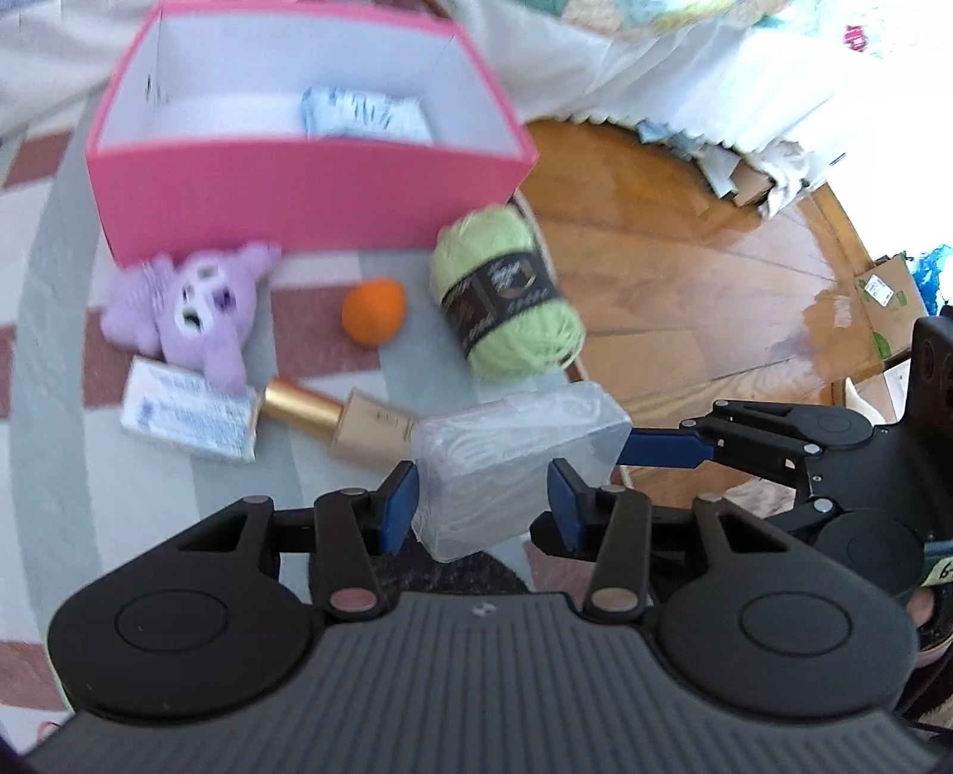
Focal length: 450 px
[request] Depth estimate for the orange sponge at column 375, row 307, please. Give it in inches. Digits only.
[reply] 10.6
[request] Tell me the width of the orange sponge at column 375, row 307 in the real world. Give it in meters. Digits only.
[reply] 0.041
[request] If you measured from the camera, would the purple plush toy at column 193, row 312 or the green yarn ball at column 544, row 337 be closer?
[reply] purple plush toy
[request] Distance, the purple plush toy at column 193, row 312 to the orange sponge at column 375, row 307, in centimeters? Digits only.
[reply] 11.2
